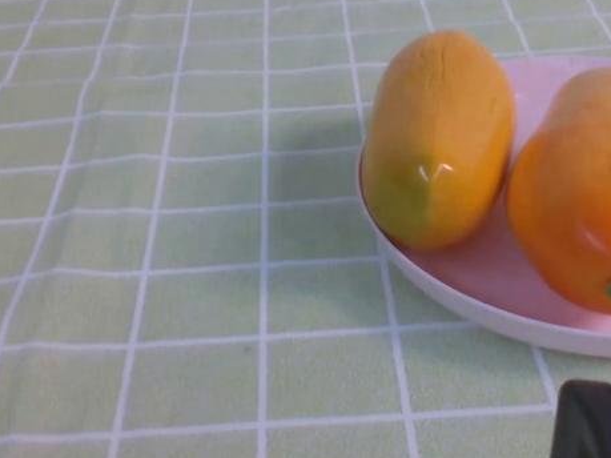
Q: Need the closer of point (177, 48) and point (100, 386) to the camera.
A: Point (100, 386) is closer.
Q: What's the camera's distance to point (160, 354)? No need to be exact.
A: 29 centimeters from the camera.
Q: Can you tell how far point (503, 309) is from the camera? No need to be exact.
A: About 29 centimeters.
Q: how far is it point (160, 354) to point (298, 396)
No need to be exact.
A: Straight line: 6 centimeters.
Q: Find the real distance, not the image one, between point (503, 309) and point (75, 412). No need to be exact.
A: About 16 centimeters, straight-line.
